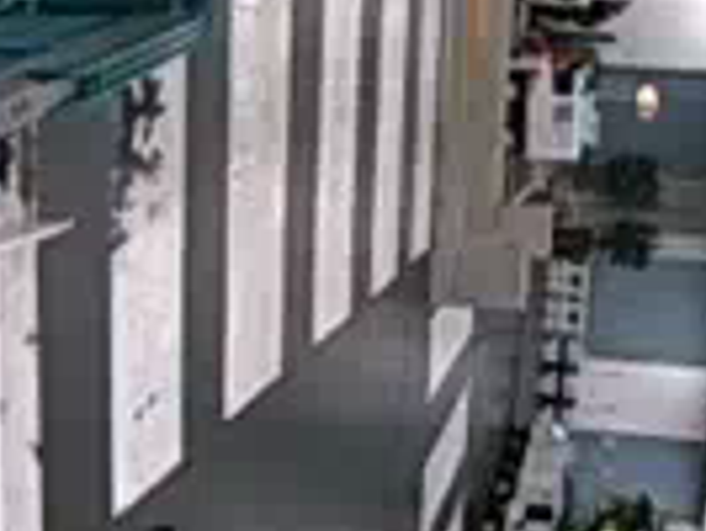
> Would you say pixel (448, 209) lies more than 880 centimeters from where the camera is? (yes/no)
no
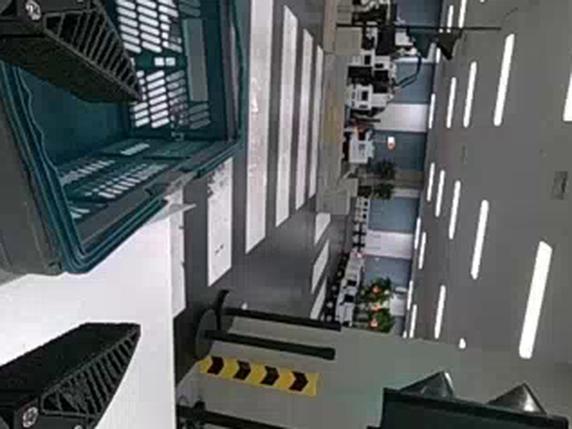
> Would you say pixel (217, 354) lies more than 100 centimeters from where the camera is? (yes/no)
yes
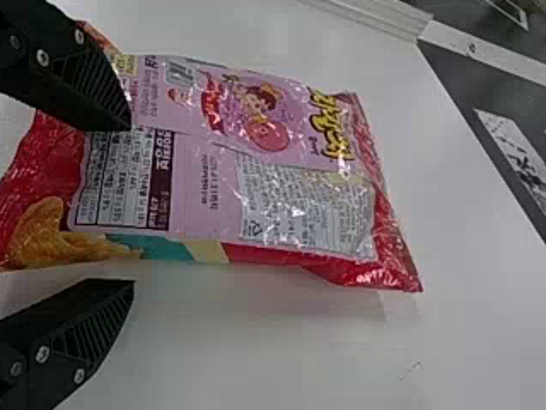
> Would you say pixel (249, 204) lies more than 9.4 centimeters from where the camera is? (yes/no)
yes
